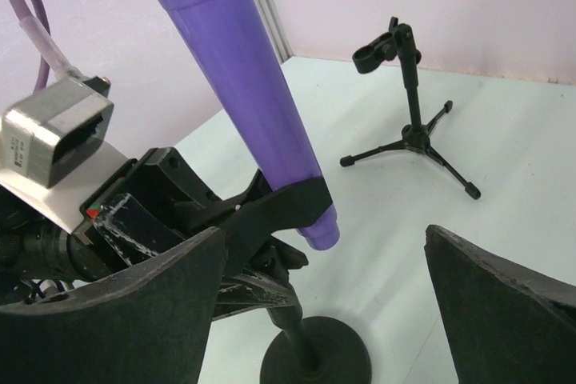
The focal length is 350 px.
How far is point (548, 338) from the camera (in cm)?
6.8
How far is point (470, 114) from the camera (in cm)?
55.3
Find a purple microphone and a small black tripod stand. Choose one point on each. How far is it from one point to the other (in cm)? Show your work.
Purple microphone: at (218, 24), depth ≈ 13.5 cm
Small black tripod stand: at (394, 43), depth ≈ 39.0 cm
Difference in the image plane ≈ 15.9 cm
Depth difference = 39.0 - 13.5 = 25.5 cm
Total distance = sqrt(difference in the image plane^2 + depth difference^2) = sqrt(15.9^2 + 25.5^2) = 30.1 cm
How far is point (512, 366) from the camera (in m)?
0.081
